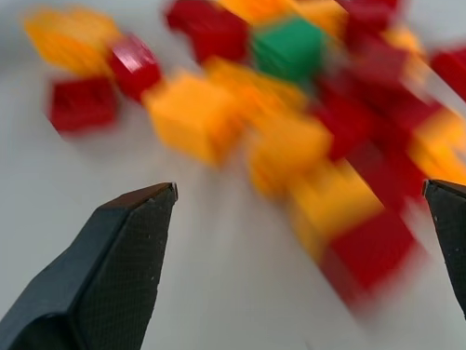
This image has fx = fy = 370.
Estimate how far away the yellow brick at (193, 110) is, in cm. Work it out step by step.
True size: about 4.0 cm
Edge pixels: (175, 148), (208, 82)
Apparent size = sqrt((208 - 175)^2 + (148 - 82)^2) = 74 px
Distance = focal length * true size / apparent size = 370 * 4.0 / 74 = 20.0 cm
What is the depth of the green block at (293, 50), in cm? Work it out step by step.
True size: about 4.5 cm
Edge pixels: (255, 64), (325, 40)
Apparent size = sqrt((325 - 255)^2 + (64 - 40)^2) = 74 px
Distance = focal length * true size / apparent size = 370 * 4.5 / 74 = 22.5 cm
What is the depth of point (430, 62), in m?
0.249
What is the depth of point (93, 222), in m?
0.071
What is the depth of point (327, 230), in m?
0.146
